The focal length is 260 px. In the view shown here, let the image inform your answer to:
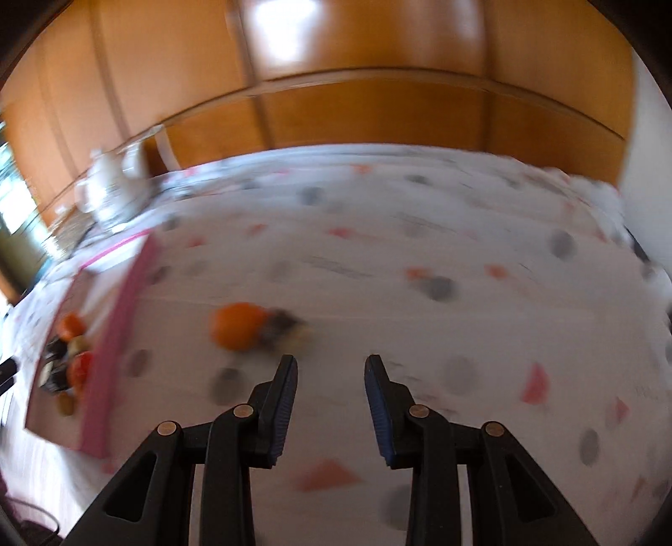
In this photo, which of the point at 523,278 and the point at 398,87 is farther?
the point at 398,87

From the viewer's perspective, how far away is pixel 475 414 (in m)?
0.14

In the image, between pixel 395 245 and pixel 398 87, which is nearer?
pixel 395 245

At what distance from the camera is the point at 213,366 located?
0.18 metres

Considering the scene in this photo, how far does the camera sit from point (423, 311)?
19.4cm

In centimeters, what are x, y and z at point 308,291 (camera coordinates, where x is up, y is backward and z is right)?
(0.1, -22.3, -1.9)

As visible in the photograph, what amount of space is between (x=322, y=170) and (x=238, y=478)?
334 millimetres

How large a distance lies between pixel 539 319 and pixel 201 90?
1.967ft

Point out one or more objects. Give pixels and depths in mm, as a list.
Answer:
- tray (122,336): 199 mm
- dark cylinder (284,328): 165 mm

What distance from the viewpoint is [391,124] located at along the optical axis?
35.0cm

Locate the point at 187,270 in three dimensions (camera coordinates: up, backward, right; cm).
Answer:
(2.6, -26.2, -16.2)

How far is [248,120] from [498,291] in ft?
1.53

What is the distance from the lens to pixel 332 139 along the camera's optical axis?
1.278 feet

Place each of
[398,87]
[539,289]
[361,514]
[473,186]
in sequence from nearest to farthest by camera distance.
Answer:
[361,514] < [539,289] < [473,186] < [398,87]

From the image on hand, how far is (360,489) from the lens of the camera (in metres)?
0.12

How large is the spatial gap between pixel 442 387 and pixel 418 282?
95 millimetres

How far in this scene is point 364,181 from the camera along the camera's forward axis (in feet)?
1.00

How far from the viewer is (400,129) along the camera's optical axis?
0.35 m
